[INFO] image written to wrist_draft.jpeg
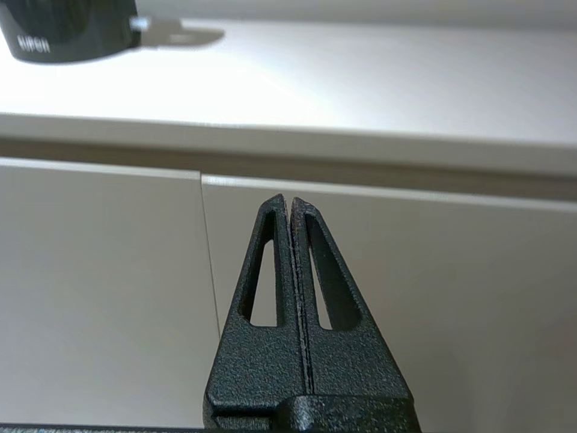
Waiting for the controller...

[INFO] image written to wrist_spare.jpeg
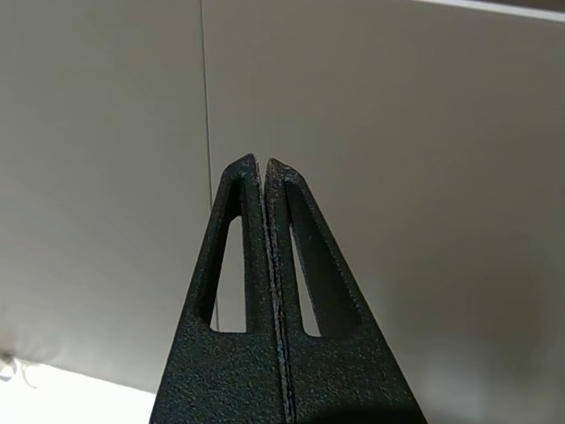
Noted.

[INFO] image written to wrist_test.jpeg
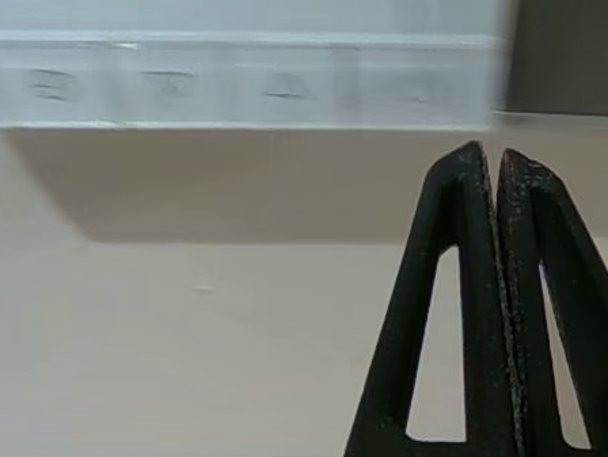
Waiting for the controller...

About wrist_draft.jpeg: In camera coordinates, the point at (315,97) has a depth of 32.0 cm.
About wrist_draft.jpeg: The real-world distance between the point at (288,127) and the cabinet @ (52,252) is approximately 28.6 cm.
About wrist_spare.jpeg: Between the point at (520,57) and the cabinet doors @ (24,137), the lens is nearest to the point at (520,57).
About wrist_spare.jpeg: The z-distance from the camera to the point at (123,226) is 48.3 cm.
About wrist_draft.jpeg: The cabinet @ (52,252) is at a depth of 38.9 cm.
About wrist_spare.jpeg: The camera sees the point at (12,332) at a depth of 92.0 cm.
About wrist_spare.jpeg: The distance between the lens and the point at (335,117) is 31.3 cm.
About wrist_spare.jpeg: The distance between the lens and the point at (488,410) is 71.6 cm.
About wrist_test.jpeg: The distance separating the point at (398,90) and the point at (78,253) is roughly 8.6 cm.
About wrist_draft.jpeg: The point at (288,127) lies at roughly 28.6 cm from the camera.
